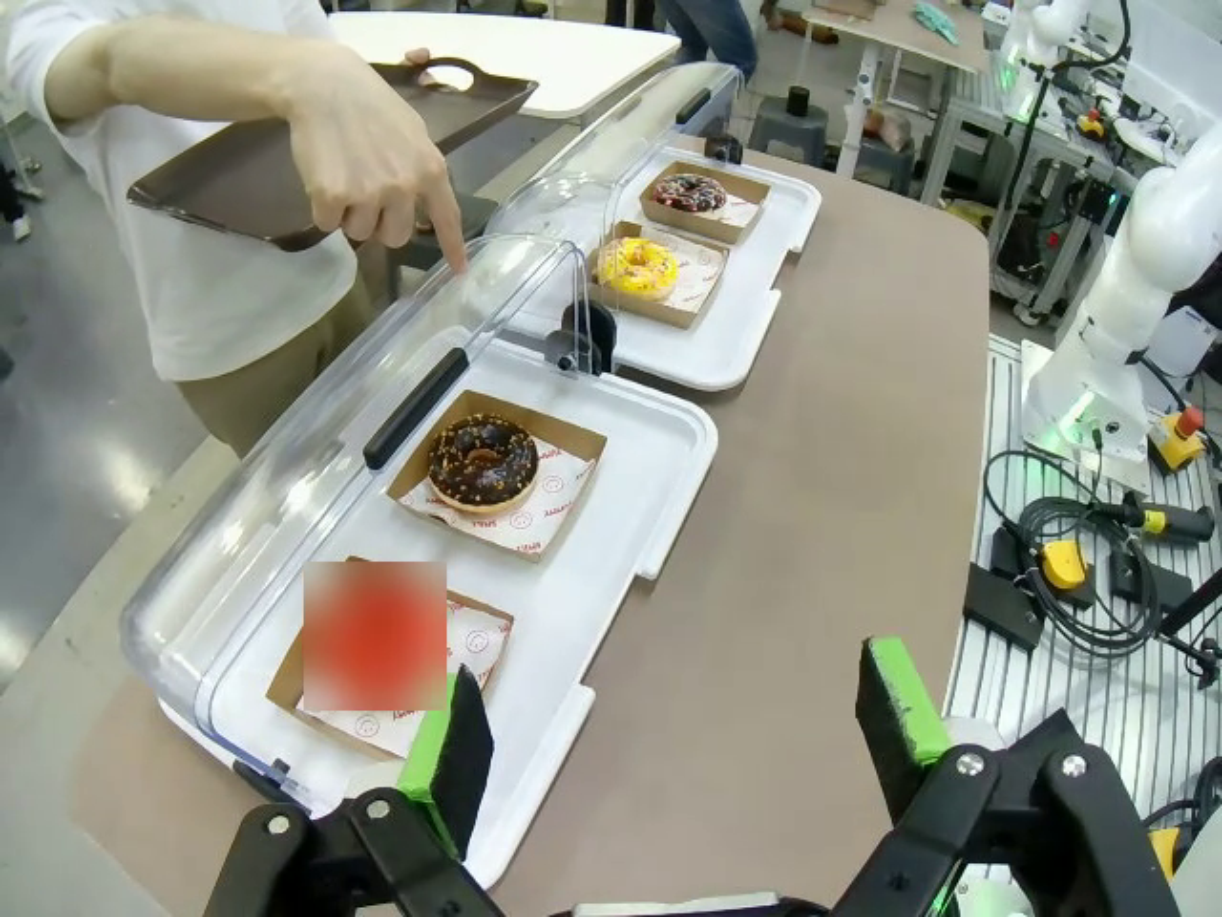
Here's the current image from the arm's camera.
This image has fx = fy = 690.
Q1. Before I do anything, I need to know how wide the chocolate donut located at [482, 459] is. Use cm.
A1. 9.3 cm

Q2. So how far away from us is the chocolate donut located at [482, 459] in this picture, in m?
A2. 0.569 m

